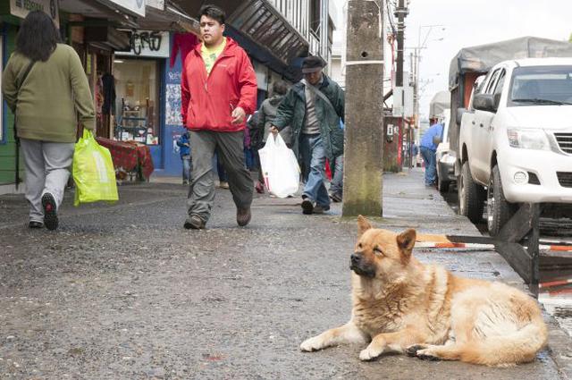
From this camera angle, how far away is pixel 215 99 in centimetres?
916

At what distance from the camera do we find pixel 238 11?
2684cm

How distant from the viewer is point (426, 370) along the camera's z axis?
4184mm

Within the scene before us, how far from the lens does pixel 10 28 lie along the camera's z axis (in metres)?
14.8

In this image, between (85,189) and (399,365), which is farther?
(85,189)

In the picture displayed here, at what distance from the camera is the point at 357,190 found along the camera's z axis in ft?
35.1

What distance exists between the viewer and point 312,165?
11500 millimetres

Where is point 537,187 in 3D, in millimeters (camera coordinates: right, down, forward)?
(2512, -27, 9578)

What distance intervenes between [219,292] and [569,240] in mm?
5739

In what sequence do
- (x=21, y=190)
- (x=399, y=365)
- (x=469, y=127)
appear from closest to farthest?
(x=399, y=365), (x=469, y=127), (x=21, y=190)

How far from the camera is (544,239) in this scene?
34.3 ft

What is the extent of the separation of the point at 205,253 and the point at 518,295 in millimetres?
3621

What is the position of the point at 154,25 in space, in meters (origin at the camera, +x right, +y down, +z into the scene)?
(-2.68, -3.34, 19.47)

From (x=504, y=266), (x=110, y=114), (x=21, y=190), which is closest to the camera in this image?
(x=504, y=266)

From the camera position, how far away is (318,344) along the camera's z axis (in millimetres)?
4488

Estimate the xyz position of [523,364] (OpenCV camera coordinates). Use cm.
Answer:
(107, 78, 431)

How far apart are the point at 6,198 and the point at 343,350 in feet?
31.6

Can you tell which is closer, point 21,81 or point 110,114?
point 21,81

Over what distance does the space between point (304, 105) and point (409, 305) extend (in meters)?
7.35

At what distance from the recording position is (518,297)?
4.39m

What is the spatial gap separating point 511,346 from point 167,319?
1.85m

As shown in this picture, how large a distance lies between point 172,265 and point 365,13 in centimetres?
465
